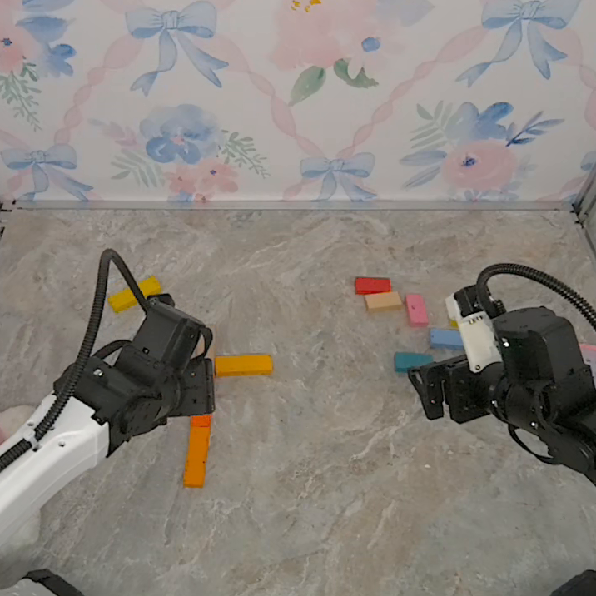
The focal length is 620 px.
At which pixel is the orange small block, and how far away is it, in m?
(196, 464), 0.896 m
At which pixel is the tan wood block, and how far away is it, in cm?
(377, 301), 107.1 cm
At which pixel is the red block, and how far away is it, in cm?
(364, 285), 110.9 cm
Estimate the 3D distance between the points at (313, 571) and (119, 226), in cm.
69.7
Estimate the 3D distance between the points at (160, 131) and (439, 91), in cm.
49.5
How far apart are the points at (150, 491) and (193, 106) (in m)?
0.639
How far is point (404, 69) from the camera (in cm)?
103.7
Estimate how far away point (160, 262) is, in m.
1.139
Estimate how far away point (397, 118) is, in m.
1.111
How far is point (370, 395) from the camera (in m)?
0.972
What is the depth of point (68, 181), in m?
1.219
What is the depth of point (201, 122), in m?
1.119
